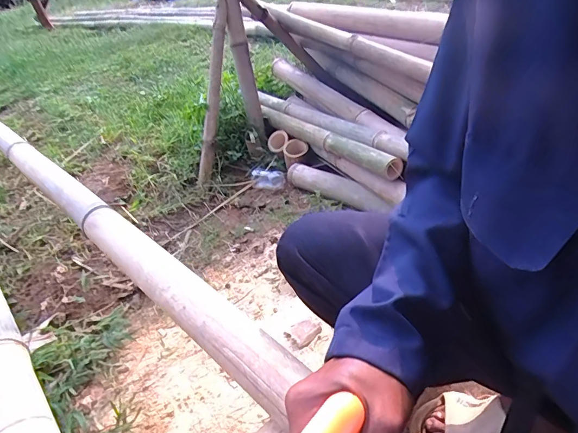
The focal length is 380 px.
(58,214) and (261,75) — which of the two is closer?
(58,214)

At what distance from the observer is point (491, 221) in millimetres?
259

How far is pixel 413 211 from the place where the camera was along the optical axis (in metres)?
0.357

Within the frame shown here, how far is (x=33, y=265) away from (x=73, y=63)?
1844 mm

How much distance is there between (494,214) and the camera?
256 millimetres

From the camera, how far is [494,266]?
29.5 centimetres

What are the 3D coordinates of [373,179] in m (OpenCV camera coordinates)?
(0.204, -0.089, 0.922)

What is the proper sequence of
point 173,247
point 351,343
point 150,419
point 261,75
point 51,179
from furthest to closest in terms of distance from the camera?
point 261,75, point 173,247, point 51,179, point 150,419, point 351,343

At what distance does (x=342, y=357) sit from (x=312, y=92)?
1.072m

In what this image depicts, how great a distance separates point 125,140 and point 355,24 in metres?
0.864

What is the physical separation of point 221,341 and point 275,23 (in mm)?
991

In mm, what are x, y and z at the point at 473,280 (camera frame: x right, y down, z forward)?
(154, 53, 317)

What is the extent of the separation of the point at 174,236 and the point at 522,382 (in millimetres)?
880

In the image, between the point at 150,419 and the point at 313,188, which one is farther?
the point at 313,188

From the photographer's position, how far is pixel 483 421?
0.494 meters

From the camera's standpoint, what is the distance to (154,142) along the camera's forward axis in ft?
4.320

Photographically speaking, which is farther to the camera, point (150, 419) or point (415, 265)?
point (150, 419)

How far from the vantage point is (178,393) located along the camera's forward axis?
66.3cm

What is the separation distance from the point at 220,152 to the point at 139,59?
1155 mm

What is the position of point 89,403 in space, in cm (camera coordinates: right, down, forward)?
(-35.2, 33.0, 67.2)

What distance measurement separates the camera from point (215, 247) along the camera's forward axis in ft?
3.288

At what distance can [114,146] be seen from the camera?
1.345 metres

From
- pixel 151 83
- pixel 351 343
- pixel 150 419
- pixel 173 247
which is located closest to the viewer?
pixel 351 343
